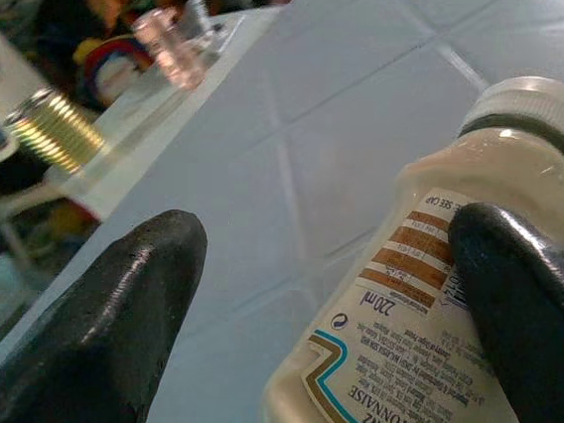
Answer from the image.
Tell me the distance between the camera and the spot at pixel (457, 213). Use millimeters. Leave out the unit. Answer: 97
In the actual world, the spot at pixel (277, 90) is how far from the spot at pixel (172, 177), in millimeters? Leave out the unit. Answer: 92
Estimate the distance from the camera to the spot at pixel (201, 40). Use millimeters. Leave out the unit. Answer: 1084
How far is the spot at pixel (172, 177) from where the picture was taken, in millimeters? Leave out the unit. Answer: 265
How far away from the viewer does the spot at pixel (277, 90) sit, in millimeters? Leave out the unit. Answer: 274
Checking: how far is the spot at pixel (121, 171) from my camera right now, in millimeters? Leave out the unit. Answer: 941
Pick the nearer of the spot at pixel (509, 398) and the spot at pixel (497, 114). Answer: spot at pixel (509, 398)
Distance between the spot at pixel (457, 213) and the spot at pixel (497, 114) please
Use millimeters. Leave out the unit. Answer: 43
